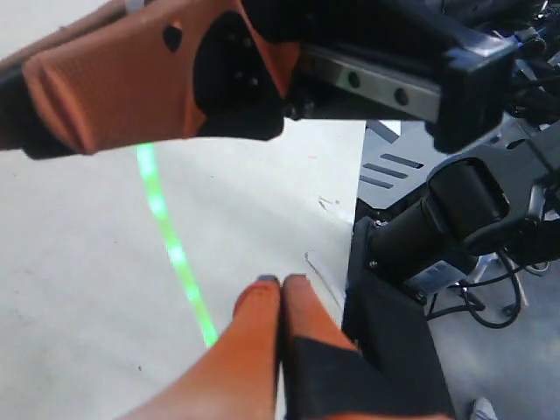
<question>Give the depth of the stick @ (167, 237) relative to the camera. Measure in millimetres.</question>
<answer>380 millimetres.</answer>
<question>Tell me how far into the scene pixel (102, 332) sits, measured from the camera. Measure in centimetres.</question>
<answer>30.3 centimetres.</answer>
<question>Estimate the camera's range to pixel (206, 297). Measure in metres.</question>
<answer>0.364 metres.</answer>
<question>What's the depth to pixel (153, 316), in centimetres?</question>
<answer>33.0 centimetres.</answer>
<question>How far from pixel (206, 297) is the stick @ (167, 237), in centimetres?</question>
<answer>6.3 centimetres.</answer>
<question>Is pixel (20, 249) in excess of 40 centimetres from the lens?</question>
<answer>No.</answer>
